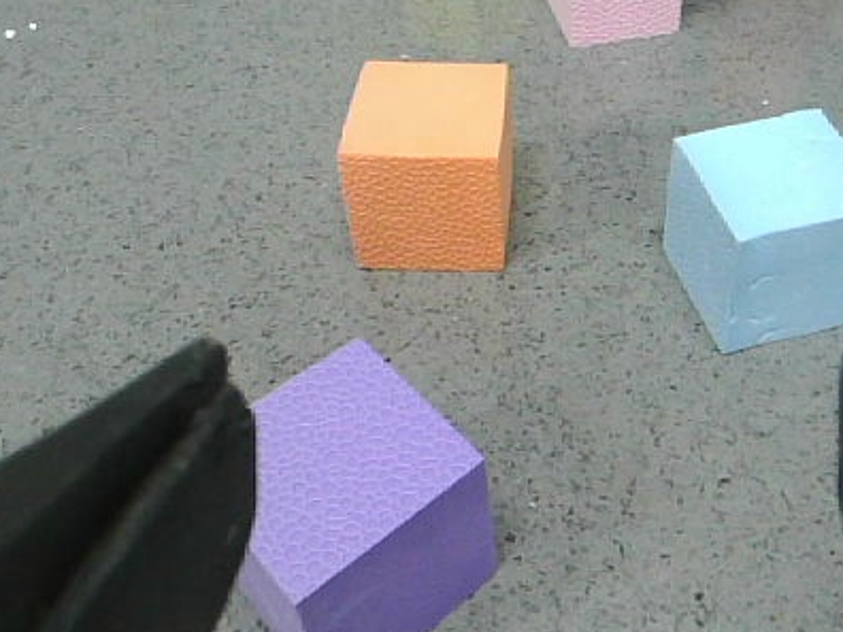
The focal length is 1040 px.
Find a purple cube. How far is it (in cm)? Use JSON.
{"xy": [371, 537], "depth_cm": 26.5}
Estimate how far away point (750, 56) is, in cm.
53.3
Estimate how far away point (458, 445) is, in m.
0.285
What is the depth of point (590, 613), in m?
0.311
